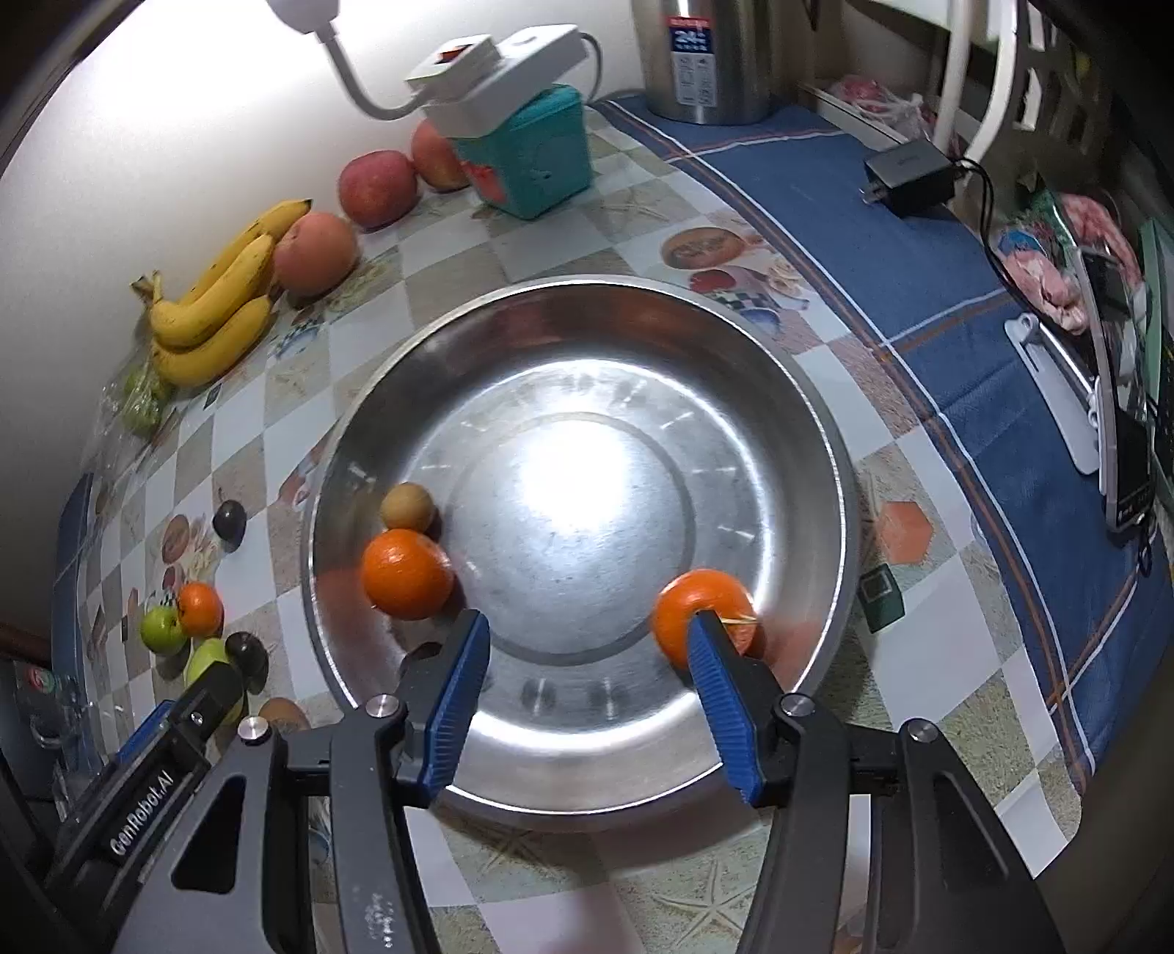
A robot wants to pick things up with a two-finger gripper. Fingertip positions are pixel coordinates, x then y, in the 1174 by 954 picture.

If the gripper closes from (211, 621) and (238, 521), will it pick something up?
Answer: No

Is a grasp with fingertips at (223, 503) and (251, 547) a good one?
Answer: Yes

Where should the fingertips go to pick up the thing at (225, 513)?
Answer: [[222, 573], [254, 473]]

